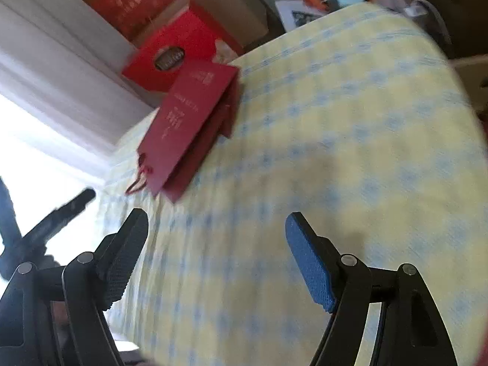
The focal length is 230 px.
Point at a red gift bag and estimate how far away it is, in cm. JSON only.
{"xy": [198, 110], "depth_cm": 25.2}
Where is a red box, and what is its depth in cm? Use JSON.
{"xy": [191, 36], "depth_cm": 55.2}
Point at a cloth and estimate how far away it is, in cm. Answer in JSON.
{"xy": [356, 130], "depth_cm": 14.9}
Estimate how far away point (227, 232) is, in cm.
18.9
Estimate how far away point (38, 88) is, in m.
0.402
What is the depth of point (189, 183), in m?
0.255
